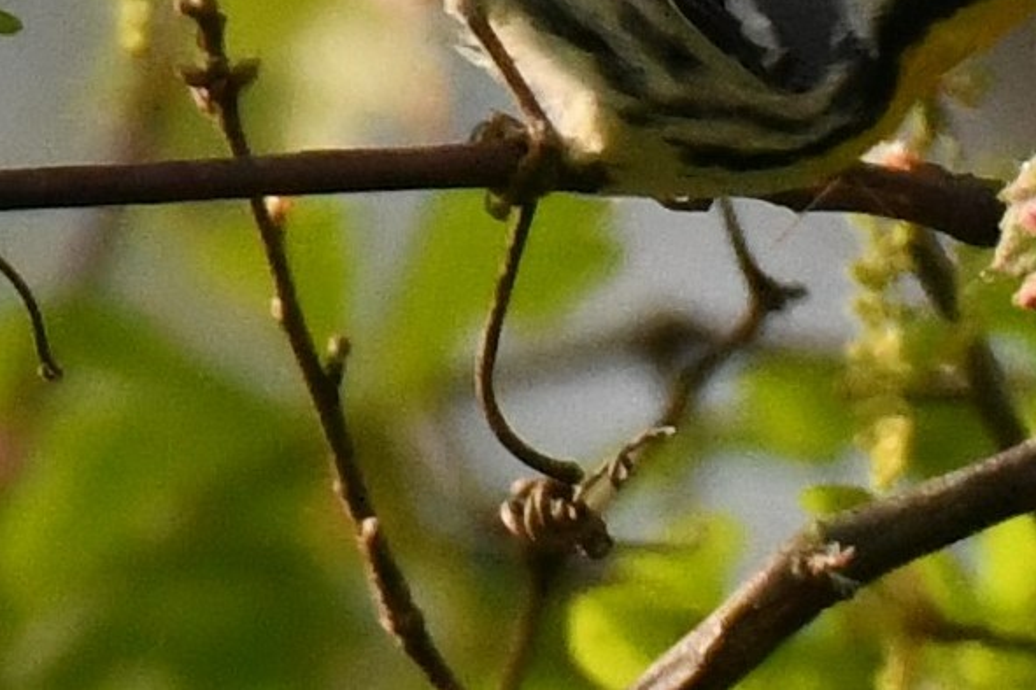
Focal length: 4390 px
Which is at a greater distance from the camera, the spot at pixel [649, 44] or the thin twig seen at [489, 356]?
spot at pixel [649, 44]
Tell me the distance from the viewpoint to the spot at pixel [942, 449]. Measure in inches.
19.7
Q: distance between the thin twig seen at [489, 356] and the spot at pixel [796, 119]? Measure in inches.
3.3
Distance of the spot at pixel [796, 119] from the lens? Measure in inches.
21.4
